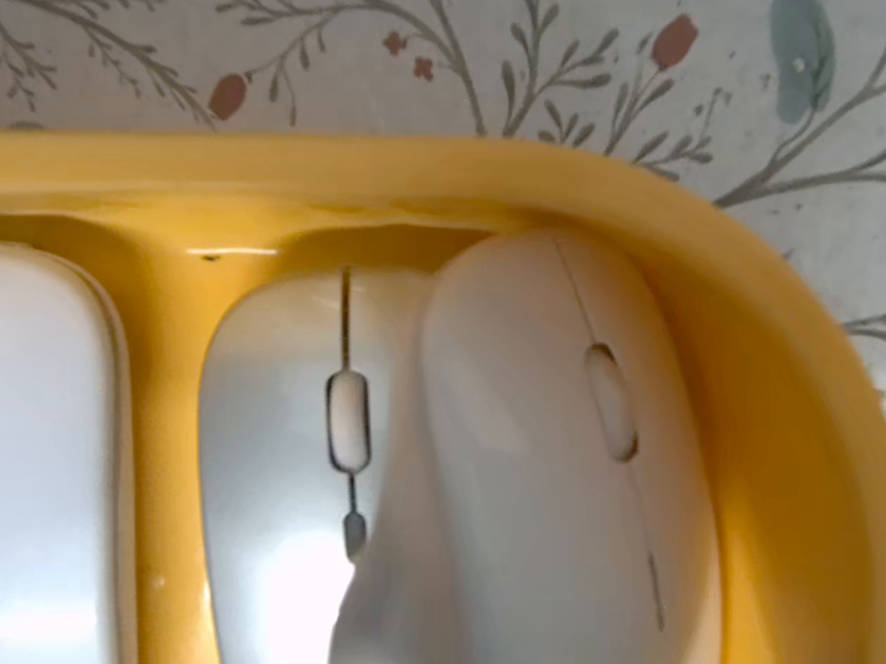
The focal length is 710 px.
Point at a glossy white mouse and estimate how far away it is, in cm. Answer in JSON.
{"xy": [528, 629], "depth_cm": 9.6}
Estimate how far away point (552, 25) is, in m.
0.136
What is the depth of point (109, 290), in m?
0.138
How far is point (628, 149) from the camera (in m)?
0.140
